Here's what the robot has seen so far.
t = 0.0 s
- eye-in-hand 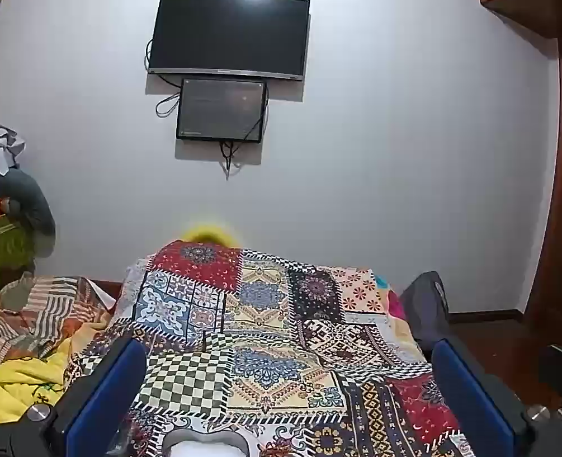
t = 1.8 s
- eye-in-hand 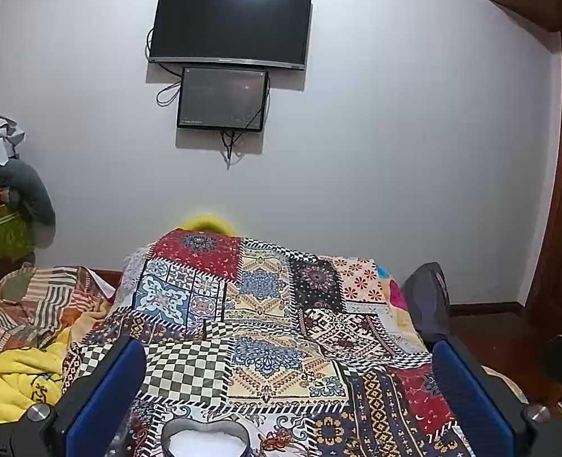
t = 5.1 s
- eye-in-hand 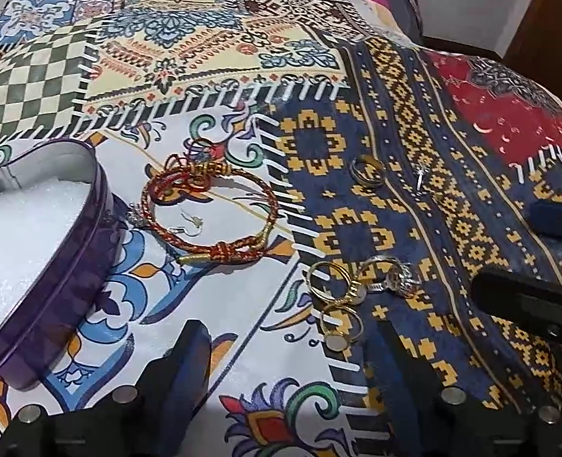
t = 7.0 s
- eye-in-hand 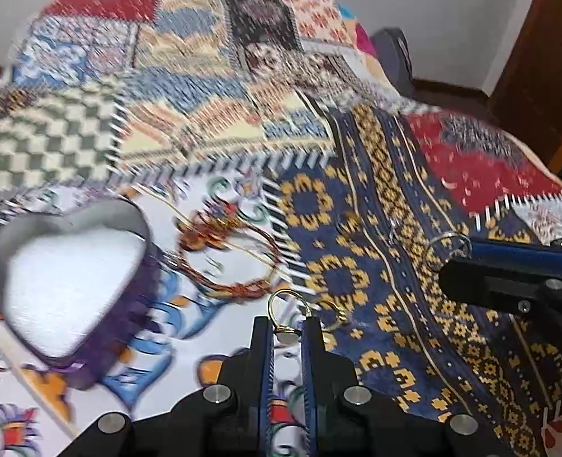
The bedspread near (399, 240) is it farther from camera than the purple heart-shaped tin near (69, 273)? Yes
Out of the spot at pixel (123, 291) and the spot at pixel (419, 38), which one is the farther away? The spot at pixel (419, 38)
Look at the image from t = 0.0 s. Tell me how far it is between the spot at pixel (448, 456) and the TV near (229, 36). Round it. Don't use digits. One hundred sixty-four centimetres
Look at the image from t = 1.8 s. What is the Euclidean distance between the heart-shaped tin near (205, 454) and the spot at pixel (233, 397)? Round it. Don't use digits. Twelve centimetres
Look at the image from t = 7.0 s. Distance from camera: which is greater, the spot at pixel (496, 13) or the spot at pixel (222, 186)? The spot at pixel (496, 13)
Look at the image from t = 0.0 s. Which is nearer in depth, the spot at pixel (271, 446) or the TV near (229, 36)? The spot at pixel (271, 446)
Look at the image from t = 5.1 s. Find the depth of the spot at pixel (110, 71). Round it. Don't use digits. Nineteen centimetres
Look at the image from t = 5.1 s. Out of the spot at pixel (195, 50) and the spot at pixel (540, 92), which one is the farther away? The spot at pixel (540, 92)
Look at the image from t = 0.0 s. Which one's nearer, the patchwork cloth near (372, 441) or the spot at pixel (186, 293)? The patchwork cloth near (372, 441)
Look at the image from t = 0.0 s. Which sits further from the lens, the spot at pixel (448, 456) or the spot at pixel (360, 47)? The spot at pixel (360, 47)
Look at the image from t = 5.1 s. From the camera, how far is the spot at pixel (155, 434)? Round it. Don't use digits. Six centimetres
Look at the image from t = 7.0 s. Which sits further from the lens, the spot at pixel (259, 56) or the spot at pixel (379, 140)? The spot at pixel (259, 56)
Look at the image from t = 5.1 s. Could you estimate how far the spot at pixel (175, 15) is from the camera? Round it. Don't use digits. Twenty-two centimetres
